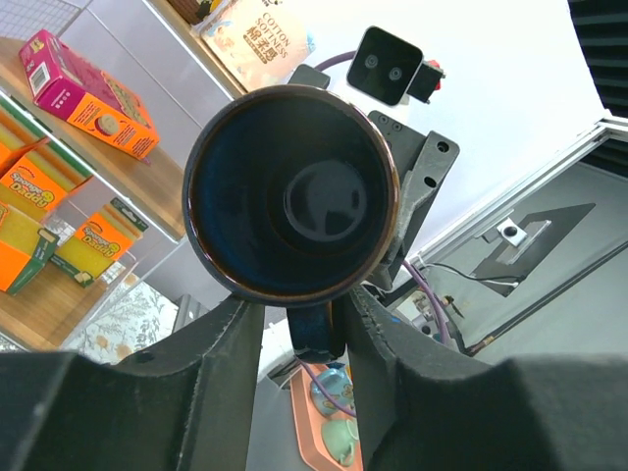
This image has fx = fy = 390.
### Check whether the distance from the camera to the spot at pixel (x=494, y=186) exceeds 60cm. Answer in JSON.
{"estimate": true}

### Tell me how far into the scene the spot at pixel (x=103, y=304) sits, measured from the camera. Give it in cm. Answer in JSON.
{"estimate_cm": 63.0}

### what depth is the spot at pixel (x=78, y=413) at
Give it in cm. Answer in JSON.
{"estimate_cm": 3.7}

